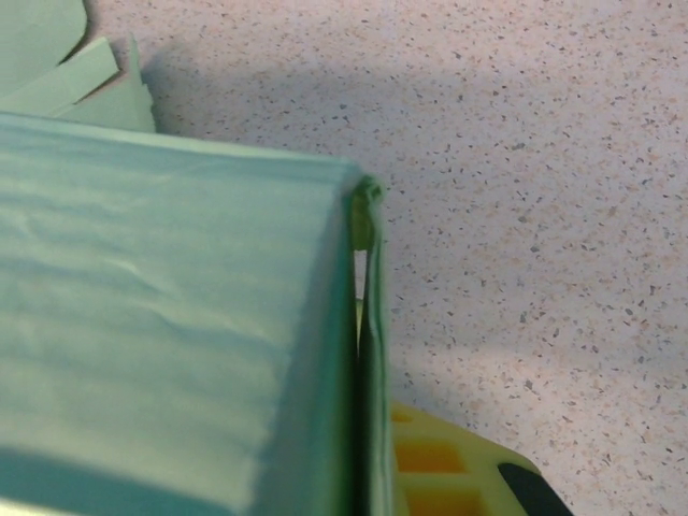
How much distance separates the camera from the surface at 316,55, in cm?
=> About 28.4 centimeters from the camera.
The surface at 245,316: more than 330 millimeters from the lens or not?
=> No
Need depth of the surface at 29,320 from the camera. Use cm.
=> I'd estimate 14.0 centimeters.
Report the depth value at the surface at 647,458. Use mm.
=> Its depth is about 178 millimeters.
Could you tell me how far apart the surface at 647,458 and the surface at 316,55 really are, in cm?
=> It comes to 28.9 centimeters.
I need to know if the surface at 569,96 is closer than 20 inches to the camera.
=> Yes
